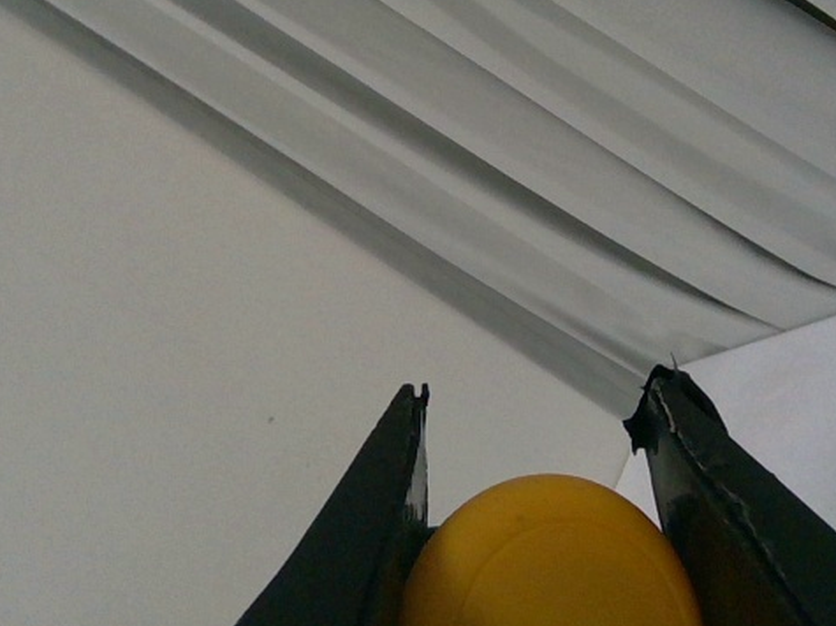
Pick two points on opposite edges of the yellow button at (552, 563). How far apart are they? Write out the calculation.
True span ≈ 3.0 cm
Endpoints: (416, 563), (680, 563)
Span in pixels = 680 - 416 = 264 px
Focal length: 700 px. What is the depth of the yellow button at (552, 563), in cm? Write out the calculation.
Depth = focal length × true span / span in pixels = 700 × 3.0 / 264 = 8.0 cm
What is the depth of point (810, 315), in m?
0.690
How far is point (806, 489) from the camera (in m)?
0.581
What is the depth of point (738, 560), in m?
0.070
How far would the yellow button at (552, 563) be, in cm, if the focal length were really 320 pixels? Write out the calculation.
Depth = focal length × true span / span in pixels = 320 × 3.0 / 264 = 3.6 cm
